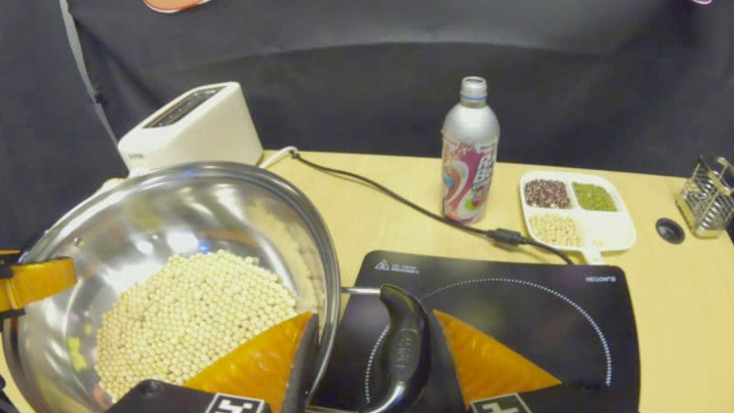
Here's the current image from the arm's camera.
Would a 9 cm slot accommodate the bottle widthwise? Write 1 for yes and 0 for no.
1
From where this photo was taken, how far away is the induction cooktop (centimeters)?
23.5 cm
